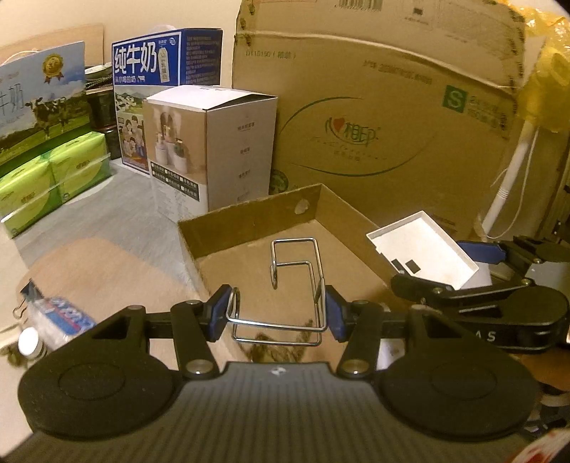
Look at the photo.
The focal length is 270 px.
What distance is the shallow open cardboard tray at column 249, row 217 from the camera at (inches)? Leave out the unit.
13.0
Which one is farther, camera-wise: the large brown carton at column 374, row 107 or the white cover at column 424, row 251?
large brown carton
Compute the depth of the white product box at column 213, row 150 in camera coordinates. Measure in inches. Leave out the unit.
10.9
